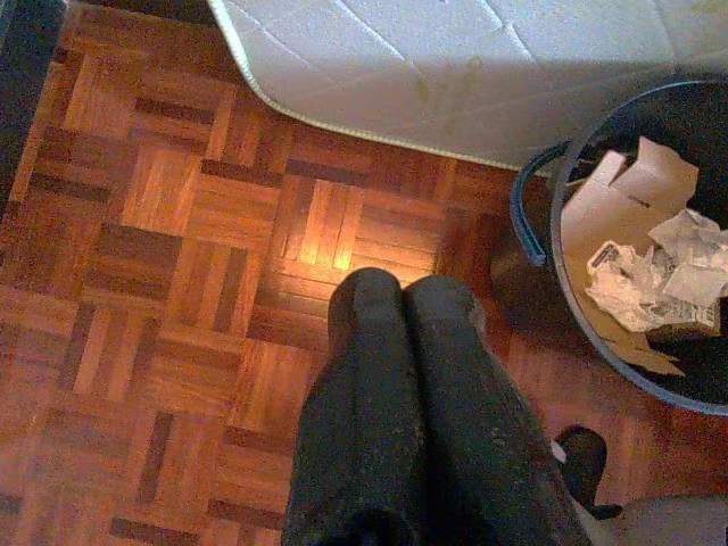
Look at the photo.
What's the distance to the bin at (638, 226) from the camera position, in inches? 20.4 in
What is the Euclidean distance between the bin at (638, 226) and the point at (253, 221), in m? 0.496 m
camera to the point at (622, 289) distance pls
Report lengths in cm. 50.7 cm
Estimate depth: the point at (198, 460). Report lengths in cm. 62.6 cm
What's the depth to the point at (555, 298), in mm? 392 mm
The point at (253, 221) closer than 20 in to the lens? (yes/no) no
